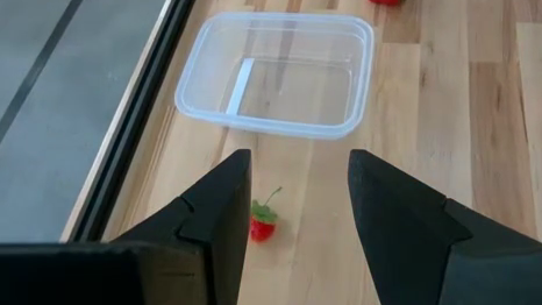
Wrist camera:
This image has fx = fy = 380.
Q: Which side of the fingers is the strawberry @ column 264, row 226 on, and how far over in m?
A: It comes to 0.017 m left.
Q: fingertips to the strawberry @ column 264, row 226, forward component along the gripper's pointing direction only in m?
A: 0.164 m from the fingertips.
